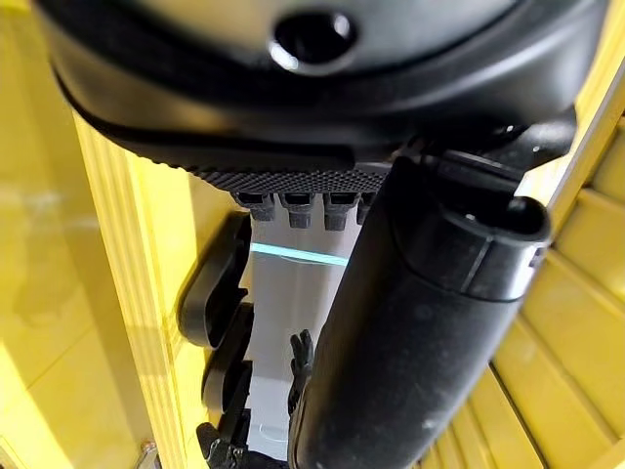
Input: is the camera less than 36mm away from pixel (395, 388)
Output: nope
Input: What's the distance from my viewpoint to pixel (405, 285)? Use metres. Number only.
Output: 0.06
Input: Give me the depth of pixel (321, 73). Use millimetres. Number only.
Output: 47
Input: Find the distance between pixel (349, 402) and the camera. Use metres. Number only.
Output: 0.08
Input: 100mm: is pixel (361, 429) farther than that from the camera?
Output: nope
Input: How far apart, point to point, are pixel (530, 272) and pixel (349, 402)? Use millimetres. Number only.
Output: 55
